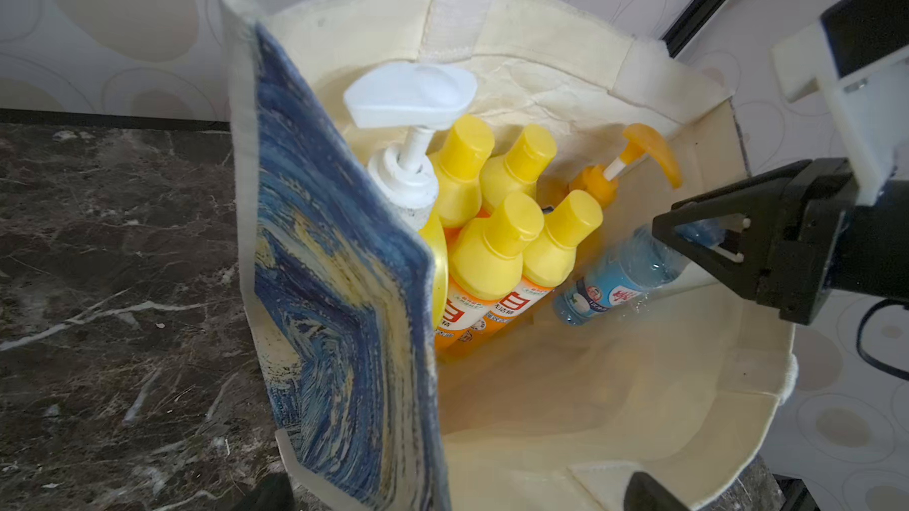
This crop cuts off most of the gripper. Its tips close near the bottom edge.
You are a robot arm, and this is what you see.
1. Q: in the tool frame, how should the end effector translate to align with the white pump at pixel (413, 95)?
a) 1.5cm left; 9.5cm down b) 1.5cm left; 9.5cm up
b
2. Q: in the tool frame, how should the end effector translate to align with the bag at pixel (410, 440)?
1.4cm left; 0.8cm up
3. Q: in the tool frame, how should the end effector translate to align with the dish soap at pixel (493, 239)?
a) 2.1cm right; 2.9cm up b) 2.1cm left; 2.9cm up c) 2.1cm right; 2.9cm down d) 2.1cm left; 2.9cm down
a
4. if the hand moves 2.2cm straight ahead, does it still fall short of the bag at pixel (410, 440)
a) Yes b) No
b
